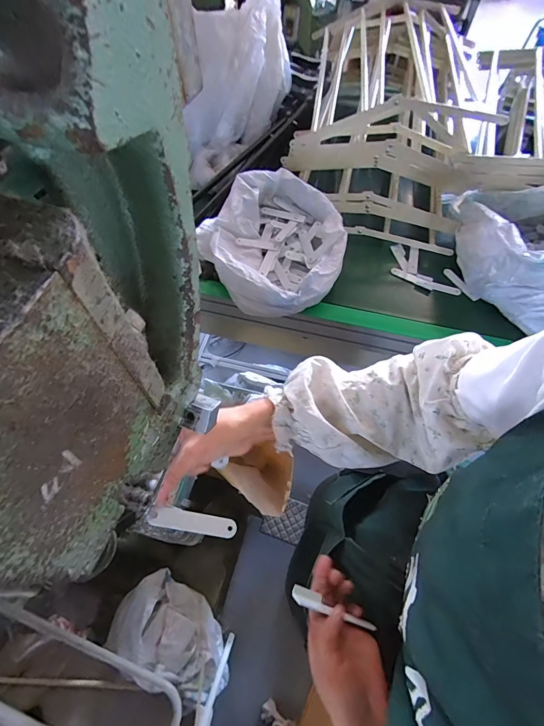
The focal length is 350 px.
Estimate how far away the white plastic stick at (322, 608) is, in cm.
36.7
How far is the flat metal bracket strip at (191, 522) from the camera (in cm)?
34.6
